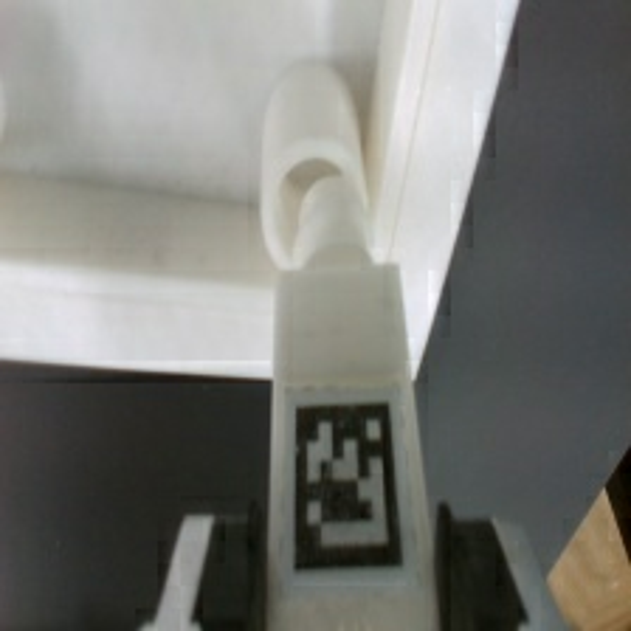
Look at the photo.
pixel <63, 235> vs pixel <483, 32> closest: pixel <483, 32>
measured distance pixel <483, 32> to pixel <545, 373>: 139mm
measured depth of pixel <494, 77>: 123mm
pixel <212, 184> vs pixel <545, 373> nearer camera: pixel <212, 184>
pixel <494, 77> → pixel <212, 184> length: 95mm
